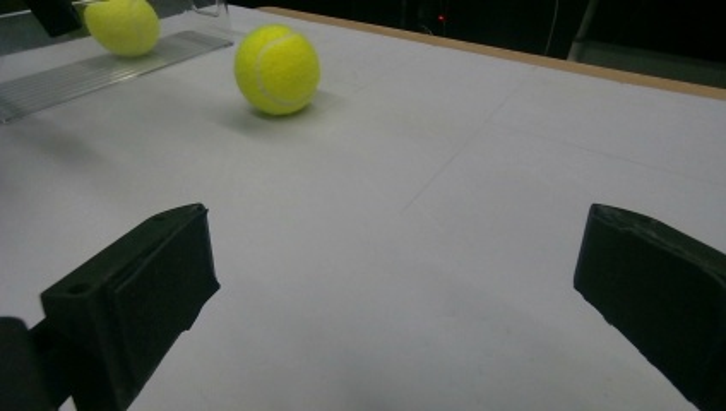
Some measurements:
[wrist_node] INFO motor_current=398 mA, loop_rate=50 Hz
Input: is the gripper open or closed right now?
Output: It's open, with the fingers well apart.
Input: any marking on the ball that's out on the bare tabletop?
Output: It has a pale curved seam line.
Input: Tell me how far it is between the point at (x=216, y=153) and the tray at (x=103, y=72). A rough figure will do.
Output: About 0.21 meters
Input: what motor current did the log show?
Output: 398 mA
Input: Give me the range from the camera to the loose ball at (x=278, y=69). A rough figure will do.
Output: About 0.26 meters
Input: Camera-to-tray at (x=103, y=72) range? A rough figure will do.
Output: About 0.37 meters
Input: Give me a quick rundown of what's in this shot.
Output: A white tabletop with a yellow tennis ball sitting on it, and another yellow ball at the upper left by a clear plastic container or tray. Two dark gripper fingers come in from the left and right edges. The background past the table edge is dark.
